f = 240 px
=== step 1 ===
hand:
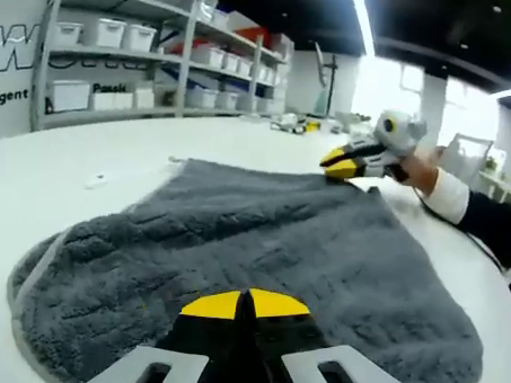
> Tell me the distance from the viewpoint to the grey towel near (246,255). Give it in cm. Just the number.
18.1
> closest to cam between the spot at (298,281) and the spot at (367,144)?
spot at (298,281)
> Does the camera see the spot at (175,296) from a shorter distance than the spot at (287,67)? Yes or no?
yes
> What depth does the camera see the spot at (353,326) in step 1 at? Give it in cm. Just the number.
12.7
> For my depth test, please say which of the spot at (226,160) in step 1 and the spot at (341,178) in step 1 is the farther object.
spot at (226,160) in step 1
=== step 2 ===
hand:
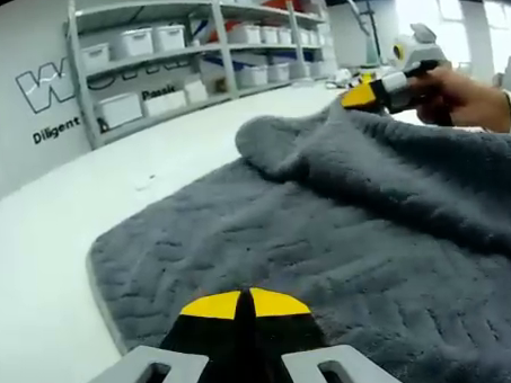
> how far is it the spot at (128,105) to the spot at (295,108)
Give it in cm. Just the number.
185.8
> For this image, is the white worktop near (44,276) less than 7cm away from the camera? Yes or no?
no
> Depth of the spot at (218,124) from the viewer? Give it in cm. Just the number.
62.0
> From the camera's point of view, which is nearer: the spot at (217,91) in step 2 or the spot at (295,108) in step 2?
spot at (295,108) in step 2
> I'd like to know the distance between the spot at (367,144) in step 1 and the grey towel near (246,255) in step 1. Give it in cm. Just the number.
30.3
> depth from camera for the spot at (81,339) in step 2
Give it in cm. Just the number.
10.3
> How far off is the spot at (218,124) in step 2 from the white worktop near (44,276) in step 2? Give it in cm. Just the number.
54.5
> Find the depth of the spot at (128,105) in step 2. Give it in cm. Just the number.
187.8
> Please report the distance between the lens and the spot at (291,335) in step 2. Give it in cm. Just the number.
7.4
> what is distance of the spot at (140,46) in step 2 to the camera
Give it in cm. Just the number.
158.1
